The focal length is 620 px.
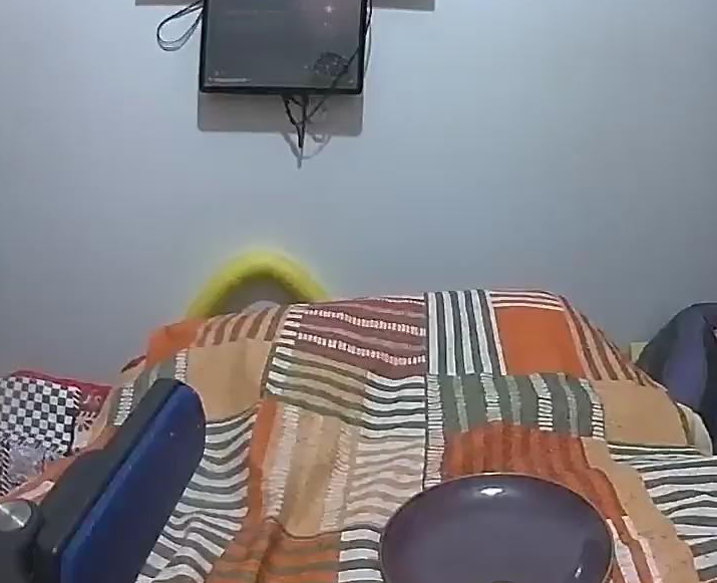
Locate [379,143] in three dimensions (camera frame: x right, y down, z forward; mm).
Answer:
(49, -366, 1509)

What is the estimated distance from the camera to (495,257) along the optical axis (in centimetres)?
163.1

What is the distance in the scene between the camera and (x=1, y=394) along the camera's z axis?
0.93m

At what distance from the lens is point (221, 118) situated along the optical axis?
1.46 m

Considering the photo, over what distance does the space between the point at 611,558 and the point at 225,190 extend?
1.28 metres

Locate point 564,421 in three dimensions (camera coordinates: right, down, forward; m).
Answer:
(0.237, 0.160, 0.694)

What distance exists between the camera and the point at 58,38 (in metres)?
1.35

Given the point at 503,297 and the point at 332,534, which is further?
the point at 503,297

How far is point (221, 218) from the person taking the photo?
5.023 feet

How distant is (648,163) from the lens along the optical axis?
62.47 inches

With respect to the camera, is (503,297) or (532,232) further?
(532,232)

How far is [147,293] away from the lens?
1573 millimetres

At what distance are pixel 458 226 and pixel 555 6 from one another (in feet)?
2.10

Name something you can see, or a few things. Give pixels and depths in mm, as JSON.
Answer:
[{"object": "purple plate", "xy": [496, 539], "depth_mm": 502}, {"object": "patchwork blanket", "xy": [361, 383], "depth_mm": 767}]

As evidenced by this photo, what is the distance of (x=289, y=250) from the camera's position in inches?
61.98

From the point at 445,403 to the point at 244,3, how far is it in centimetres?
104.3

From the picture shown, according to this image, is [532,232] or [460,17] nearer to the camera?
[460,17]

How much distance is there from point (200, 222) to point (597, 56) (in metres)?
1.14
